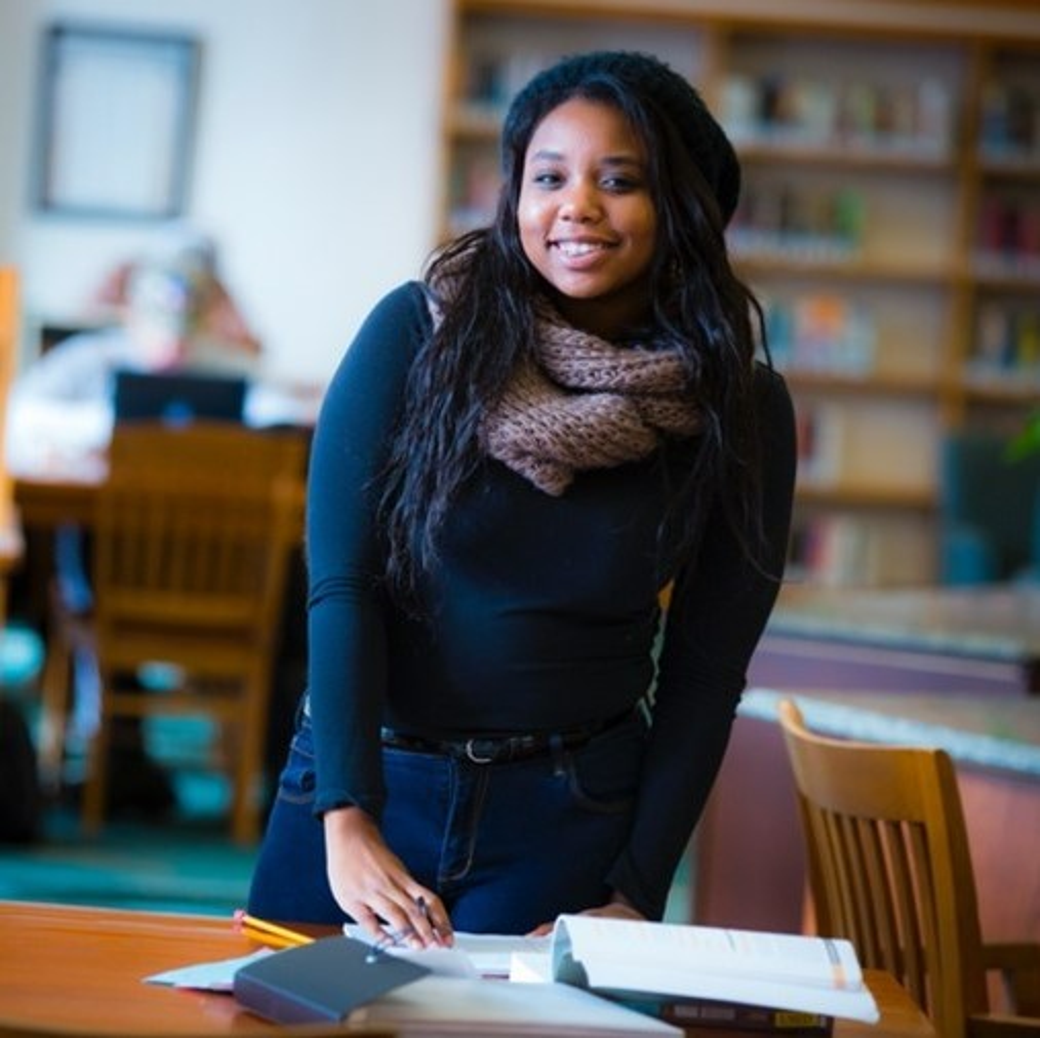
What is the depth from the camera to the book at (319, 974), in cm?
334.4
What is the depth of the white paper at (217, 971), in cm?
345.9
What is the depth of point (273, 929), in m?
3.675
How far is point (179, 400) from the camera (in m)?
10.313
